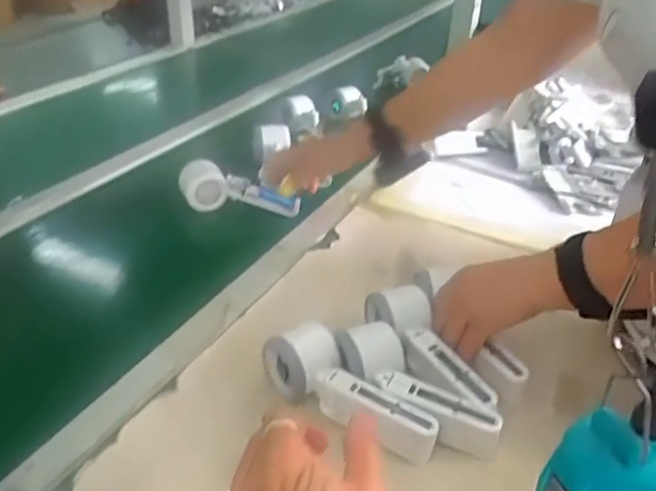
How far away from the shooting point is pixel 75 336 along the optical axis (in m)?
0.988

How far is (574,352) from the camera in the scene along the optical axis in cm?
57.4

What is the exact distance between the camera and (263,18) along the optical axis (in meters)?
1.801

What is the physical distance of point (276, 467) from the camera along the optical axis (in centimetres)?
33.5

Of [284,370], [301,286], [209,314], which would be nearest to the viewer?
[284,370]

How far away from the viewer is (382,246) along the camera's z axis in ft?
2.473

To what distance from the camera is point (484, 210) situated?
0.897 meters

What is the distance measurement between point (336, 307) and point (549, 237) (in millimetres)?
351

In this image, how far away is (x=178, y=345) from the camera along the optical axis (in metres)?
0.579

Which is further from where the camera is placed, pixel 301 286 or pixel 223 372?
pixel 301 286

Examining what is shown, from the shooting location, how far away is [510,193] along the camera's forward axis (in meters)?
0.863

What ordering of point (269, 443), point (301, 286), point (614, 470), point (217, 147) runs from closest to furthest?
point (614, 470) < point (269, 443) < point (301, 286) < point (217, 147)

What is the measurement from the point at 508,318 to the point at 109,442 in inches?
13.66

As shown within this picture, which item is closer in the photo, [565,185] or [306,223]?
[306,223]

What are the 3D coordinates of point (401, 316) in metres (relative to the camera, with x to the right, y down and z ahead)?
(0.070, 0.068, 0.587)

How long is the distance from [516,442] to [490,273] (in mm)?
142

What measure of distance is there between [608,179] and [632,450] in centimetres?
80.4

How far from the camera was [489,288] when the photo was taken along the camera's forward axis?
0.530 m

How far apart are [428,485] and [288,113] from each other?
0.707 metres

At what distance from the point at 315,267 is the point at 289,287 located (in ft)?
0.144

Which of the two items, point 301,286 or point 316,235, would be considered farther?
point 316,235

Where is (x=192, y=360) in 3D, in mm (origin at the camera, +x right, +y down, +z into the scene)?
(-128, 109, 582)

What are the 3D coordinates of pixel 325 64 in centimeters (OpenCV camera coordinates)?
(-0.5, -43.1, 146.0)
